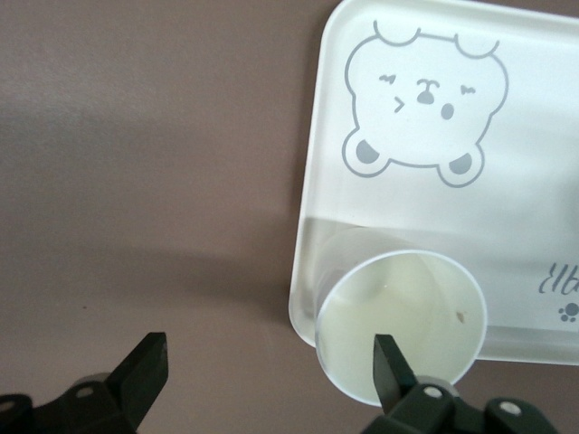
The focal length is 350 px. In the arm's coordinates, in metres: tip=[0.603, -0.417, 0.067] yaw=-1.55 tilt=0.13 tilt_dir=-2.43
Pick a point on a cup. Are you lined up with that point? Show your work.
Cup: pixel (381, 285)
Where the gripper would land: (267, 294)
Error right in the picture ≈ 0.075 m
Error up in the picture ≈ 0.006 m
Picture right, in the arm's axes = (cos(yaw), sin(yaw)) = (cos(-1.55), sin(-1.55)) = (0.021, -1.000)
Picture up, in the arm's axes = (-sin(yaw), cos(yaw)) = (1.000, 0.021)
Move = error right * picture right + error up * picture up = 0.075 * (0.021, -1.000) + 0.006 * (1.000, 0.021) = (0.008, -0.075) m
Target = tip + move = (0.603, -0.417) + (0.008, -0.075) = (0.611, -0.492) m
Length of the move = sqrt(0.008^2 + (-0.075)^2) = 0.075 m
Lined up (within 0.02 m)? 0.075 >= 0.02, so no
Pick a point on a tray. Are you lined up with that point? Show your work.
Tray: pixel (445, 133)
Where the gripper would land: (267, 294)
Error right in the picture ≈ 0.114 m
Error up in the picture ≈ 0.104 m
Picture right, in the arm's axes = (cos(yaw), sin(yaw)) = (cos(-1.55), sin(-1.55)) = (0.021, -1.000)
Picture up, in the arm's axes = (-sin(yaw), cos(yaw)) = (1.000, 0.021)
Move = error right * picture right + error up * picture up = 0.114 * (0.021, -1.000) + 0.104 * (1.000, 0.021) = (0.106, -0.112) m
Target = tip + move = (0.603, -0.417) + (0.106, -0.112) = (0.709, -0.529) m
Length of the move = sqrt(0.106^2 + (-0.112)^2) = 0.154 m
Lined up (within 0.02 m)? 0.154 >= 0.02, so no
